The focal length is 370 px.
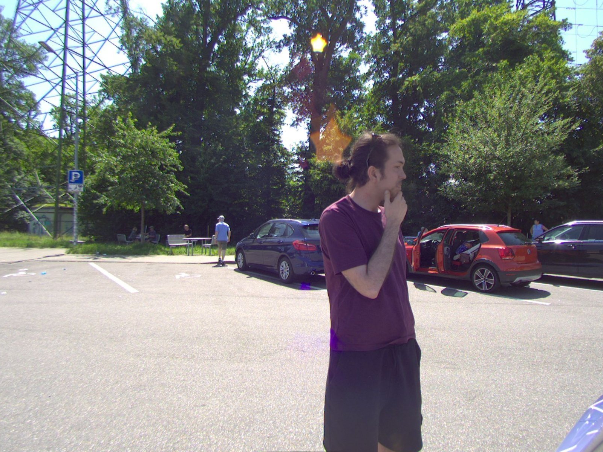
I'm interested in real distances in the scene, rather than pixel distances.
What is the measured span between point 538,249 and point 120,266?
11.9 metres

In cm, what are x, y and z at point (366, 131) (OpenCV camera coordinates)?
(27, -38, 156)

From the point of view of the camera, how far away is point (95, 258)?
14415mm

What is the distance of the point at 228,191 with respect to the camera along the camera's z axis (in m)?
26.9

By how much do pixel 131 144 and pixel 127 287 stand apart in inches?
499

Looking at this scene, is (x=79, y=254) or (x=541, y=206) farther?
(x=541, y=206)

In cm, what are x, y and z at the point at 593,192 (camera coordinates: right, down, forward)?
(1541, -172, 1970)

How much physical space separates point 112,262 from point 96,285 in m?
5.05

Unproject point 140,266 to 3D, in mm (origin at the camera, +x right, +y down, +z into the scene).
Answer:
(-5360, 1279, 12441)

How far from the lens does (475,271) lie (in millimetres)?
8553

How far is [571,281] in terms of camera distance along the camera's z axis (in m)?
9.68

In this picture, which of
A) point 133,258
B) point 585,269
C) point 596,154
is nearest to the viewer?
point 585,269

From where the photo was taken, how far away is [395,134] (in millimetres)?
1595

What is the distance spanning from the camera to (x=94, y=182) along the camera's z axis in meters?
29.6

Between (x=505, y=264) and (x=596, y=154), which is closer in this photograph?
(x=505, y=264)

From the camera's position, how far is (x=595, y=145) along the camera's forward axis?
20.8 metres

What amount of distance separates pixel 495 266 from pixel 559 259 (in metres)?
2.85

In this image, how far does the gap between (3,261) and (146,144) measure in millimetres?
7367

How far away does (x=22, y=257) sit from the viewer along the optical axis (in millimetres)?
14999

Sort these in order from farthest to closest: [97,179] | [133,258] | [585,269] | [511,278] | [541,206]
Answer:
[97,179]
[541,206]
[133,258]
[585,269]
[511,278]

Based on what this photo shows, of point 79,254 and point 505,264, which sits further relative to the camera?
point 79,254

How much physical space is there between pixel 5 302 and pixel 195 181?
19717 millimetres

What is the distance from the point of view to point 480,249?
8.58m
